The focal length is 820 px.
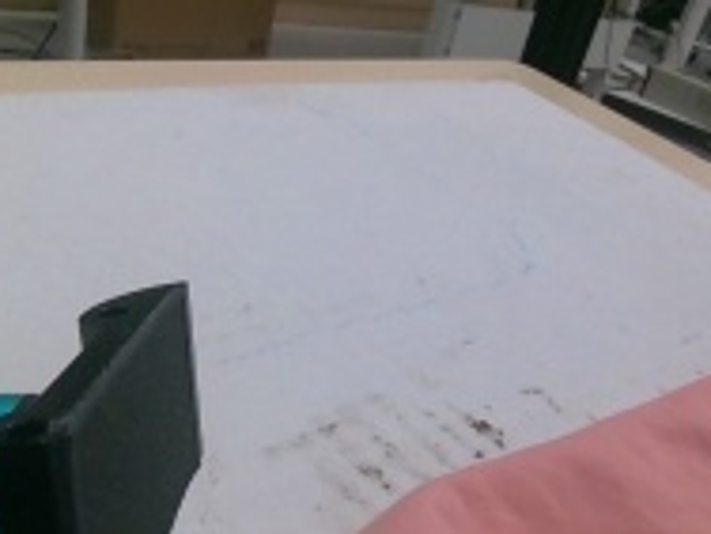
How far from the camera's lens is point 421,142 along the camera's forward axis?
455 mm

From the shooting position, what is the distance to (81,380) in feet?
0.265

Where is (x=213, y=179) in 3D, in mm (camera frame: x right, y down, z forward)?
(-60, -37, 359)

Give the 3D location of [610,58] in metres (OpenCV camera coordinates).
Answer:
(0.786, -0.636, 2.539)

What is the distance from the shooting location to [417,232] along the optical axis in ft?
1.190

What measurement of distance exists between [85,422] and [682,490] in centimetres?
20.1

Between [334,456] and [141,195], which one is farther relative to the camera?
[141,195]

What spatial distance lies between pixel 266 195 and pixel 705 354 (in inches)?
7.73

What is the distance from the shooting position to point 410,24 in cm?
337.2

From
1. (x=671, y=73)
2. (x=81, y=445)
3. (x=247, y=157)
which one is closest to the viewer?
(x=81, y=445)

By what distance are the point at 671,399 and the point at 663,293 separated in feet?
0.370

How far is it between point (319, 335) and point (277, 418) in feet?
0.151

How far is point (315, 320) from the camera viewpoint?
0.288 m

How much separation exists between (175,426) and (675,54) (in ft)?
11.526

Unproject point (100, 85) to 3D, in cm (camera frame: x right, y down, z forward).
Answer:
(-12.6, -9.0, 42.2)

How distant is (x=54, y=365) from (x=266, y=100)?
25.0 centimetres

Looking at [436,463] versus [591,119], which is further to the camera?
[591,119]

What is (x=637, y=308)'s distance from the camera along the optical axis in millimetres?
352

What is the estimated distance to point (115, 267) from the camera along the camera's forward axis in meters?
0.287

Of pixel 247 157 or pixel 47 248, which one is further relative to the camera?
pixel 247 157

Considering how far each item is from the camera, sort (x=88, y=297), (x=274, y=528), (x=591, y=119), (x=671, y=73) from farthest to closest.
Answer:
1. (x=671, y=73)
2. (x=591, y=119)
3. (x=88, y=297)
4. (x=274, y=528)

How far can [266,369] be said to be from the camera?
259 mm

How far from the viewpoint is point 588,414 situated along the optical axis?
0.277 metres
